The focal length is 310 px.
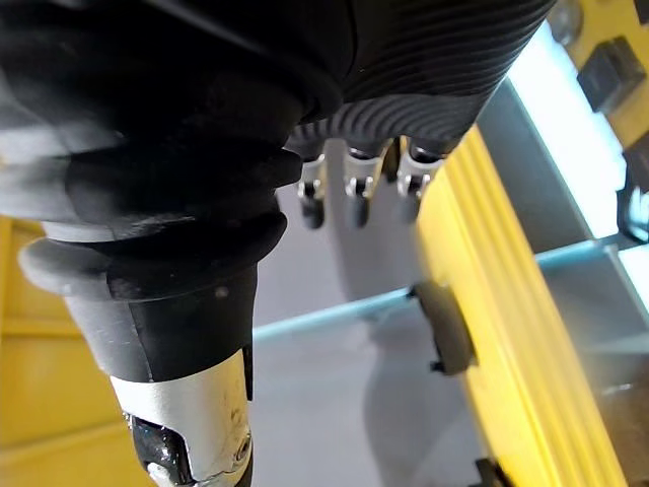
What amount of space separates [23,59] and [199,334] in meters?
0.047

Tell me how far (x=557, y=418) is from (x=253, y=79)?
327mm

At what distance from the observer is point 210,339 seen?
6.2 cm

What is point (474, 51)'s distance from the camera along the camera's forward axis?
0.066 meters

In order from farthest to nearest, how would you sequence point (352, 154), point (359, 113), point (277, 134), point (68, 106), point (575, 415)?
point (575, 415), point (352, 154), point (359, 113), point (277, 134), point (68, 106)

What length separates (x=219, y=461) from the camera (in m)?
0.078

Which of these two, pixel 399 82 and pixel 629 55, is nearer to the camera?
pixel 399 82

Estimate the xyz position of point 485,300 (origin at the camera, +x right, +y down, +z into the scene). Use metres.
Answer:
(0.160, 0.041, 0.292)

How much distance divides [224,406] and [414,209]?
13.8 cm

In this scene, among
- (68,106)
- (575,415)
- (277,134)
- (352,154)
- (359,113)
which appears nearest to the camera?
(68,106)

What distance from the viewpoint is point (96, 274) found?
0.164ft

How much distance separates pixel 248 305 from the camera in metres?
0.068

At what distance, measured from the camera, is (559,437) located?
24.4 centimetres

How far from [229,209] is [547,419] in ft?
1.037

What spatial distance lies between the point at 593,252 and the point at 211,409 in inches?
43.99

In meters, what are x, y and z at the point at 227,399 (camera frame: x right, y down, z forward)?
(-0.021, 0.033, 0.072)

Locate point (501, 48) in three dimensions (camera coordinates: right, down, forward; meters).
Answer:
(0.040, -0.045, 0.066)

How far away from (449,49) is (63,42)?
2.63 inches

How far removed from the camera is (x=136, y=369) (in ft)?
0.199

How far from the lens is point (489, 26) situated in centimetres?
6.0

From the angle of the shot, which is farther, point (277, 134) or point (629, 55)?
point (629, 55)

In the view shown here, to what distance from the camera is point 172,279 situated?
52 mm

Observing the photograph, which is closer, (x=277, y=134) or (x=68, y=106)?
(x=68, y=106)
